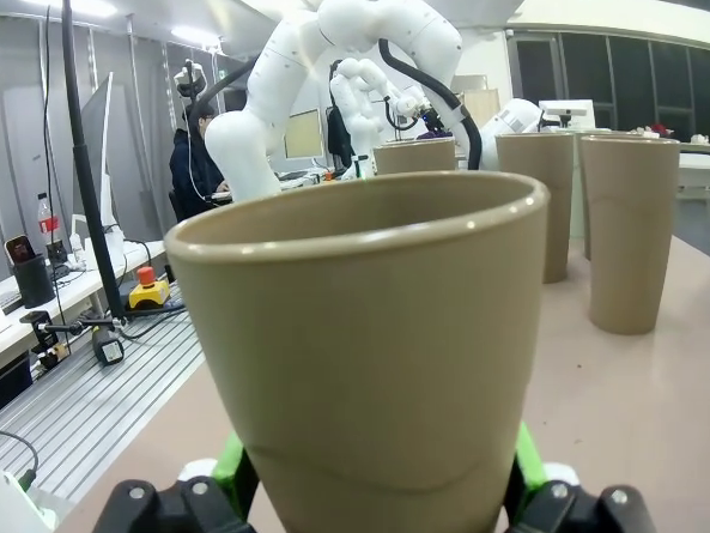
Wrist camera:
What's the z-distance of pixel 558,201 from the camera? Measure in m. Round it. 0.40 m
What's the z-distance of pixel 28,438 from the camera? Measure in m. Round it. 0.47 m
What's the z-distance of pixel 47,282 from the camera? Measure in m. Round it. 0.77 m
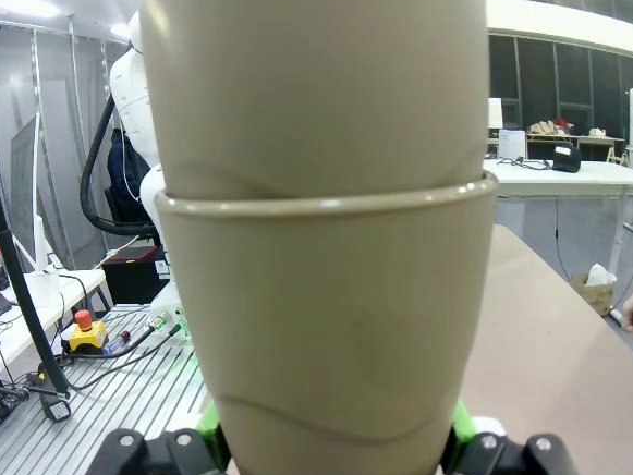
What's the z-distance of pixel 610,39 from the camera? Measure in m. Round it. 4.47 m
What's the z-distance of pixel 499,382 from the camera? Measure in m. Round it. 0.42 m
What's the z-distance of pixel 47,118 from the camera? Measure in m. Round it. 3.16 m
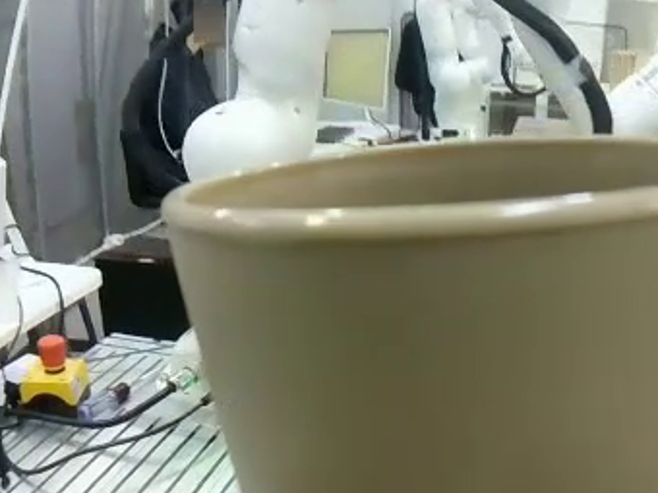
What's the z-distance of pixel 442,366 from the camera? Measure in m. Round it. 0.06 m
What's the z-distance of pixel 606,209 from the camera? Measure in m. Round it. 0.06 m
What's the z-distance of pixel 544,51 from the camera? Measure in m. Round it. 0.71 m
